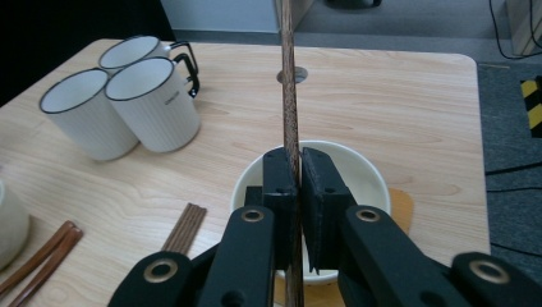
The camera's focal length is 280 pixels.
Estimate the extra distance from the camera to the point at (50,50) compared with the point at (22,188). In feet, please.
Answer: 3
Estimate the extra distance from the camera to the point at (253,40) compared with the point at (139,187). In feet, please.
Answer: 4
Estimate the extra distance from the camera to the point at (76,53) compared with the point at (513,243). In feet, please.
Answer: 2
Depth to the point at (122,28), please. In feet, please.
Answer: 5
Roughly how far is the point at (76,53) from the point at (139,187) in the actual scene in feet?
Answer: 5
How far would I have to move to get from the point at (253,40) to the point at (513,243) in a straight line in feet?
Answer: 5
